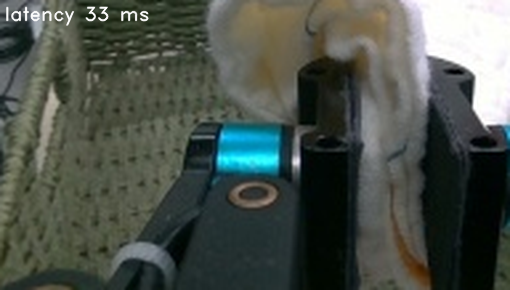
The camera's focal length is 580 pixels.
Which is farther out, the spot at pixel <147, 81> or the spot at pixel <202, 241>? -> the spot at pixel <147, 81>
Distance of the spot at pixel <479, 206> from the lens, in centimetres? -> roughly 7.7 centimeters
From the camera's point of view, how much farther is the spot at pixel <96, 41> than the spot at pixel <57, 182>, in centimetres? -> roughly 16.7 centimeters
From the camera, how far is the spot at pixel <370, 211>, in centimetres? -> roughly 9.9 centimeters
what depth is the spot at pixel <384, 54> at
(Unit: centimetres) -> roughly 9.6 centimeters
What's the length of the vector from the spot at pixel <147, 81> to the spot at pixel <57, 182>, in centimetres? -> roughly 17.8 centimeters
